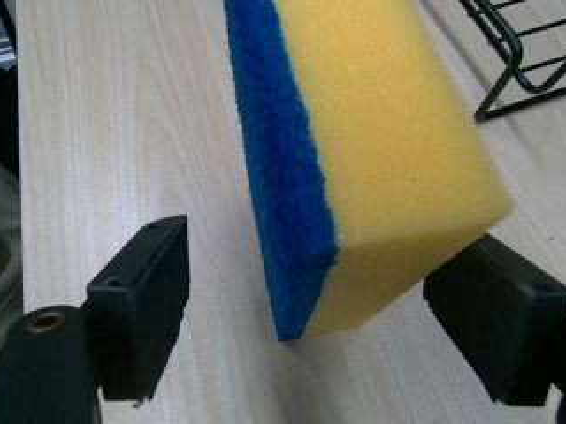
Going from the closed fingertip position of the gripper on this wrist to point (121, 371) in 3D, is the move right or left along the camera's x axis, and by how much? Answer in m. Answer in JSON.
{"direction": "left", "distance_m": 0.034}

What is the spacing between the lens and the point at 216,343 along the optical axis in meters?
0.15

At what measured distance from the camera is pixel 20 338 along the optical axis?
2.36 inches

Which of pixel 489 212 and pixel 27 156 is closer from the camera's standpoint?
pixel 489 212

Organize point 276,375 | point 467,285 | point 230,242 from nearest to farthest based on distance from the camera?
point 467,285, point 276,375, point 230,242

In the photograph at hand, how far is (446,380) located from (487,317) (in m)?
0.08

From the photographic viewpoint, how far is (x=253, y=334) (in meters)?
0.15

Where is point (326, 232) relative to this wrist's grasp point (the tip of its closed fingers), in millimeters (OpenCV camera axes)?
(1, -4, -61)

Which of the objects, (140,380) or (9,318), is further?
(9,318)

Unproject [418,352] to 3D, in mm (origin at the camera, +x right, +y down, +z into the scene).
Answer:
(52, 54, 149)

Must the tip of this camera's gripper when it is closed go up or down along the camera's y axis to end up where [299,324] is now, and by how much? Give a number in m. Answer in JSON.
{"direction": "down", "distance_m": 0.026}

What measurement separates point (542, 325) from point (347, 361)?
0.09 metres

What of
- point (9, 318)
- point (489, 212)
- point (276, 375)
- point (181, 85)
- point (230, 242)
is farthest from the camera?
point (9, 318)

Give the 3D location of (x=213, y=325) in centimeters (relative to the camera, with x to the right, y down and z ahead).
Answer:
(-2.8, 4.6, 15.4)

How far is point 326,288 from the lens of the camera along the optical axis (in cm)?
7.3

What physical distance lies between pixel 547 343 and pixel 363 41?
6.1 cm

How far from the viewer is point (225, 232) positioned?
0.17 m

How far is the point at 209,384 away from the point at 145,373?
0.08 m

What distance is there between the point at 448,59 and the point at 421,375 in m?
0.16

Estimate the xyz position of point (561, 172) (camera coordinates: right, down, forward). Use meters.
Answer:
(0.128, -0.018, 0.180)

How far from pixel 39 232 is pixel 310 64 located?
0.532 feet

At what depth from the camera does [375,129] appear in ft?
0.19

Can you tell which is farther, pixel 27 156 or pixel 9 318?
pixel 9 318

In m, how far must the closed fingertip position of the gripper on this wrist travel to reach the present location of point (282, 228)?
0.06

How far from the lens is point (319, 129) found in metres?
0.06

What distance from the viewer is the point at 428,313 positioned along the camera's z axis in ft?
0.51

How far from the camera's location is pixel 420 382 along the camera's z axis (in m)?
0.14
